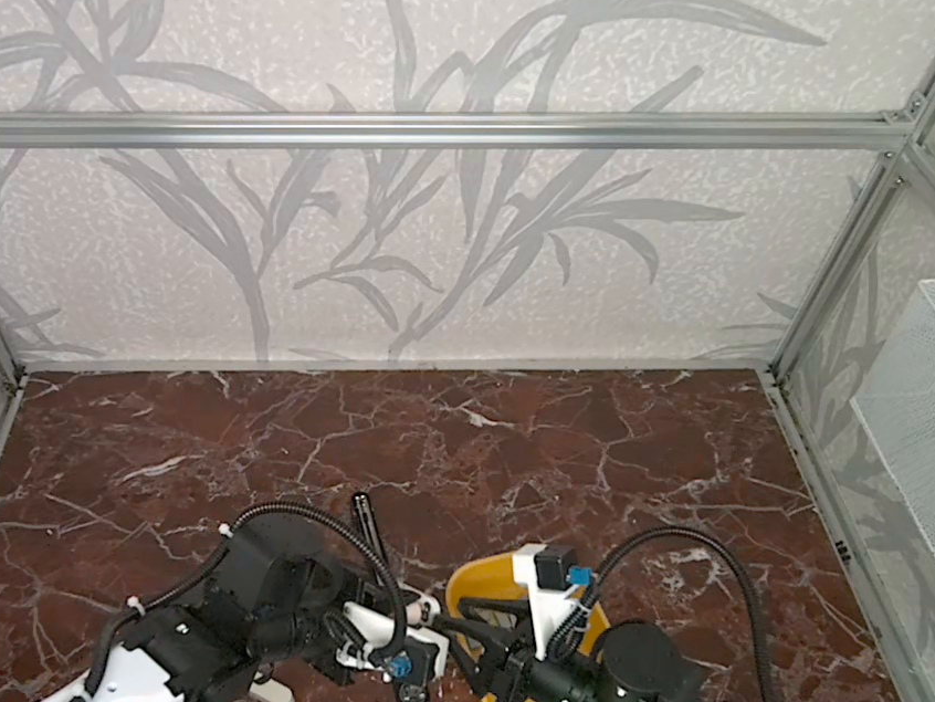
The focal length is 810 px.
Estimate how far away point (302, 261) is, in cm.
113.9
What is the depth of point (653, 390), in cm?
121.7
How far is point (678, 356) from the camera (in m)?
1.286
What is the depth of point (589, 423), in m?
1.183
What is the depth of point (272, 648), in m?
0.647
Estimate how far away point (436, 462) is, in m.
1.126
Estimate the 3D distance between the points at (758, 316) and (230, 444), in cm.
80.6
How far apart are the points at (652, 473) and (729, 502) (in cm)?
10.5
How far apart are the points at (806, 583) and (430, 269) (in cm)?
63.6
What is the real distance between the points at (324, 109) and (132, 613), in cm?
64.1
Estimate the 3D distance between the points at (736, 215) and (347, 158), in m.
0.527
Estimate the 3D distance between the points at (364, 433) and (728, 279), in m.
0.571
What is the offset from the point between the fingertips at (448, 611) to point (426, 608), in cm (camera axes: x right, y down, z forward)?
-2.0, -0.2, 0.6
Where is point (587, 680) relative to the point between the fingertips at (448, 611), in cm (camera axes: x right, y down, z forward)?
10.6, 3.7, -9.5
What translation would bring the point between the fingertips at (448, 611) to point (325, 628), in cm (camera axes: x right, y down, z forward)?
-11.2, -0.6, -9.5
